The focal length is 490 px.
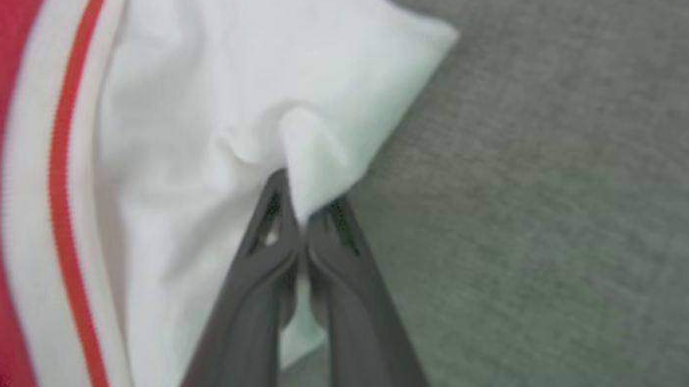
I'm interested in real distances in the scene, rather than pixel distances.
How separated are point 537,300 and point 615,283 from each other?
0.55 inches

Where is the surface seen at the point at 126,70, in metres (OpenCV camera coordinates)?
(-0.049, -0.028, 0.103)

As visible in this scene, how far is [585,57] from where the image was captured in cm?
9.1

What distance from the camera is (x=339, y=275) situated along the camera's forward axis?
0.252ft

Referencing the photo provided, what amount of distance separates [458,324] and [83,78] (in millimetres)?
97

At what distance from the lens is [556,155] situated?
0.306 ft

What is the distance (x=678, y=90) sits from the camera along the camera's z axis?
0.090 m

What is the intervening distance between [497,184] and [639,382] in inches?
1.76

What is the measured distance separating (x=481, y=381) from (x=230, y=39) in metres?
0.086

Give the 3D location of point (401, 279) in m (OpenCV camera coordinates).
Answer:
(0.011, 0.017, 0.099)

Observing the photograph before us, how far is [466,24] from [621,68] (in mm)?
29

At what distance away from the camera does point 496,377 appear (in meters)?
0.098

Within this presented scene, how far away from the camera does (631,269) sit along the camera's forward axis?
0.094 m

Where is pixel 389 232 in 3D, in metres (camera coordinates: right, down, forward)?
(0.009, 0.008, 0.098)

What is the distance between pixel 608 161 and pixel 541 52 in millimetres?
23

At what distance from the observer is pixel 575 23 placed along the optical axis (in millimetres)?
91

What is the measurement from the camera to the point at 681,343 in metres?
0.094

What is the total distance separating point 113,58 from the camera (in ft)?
0.336
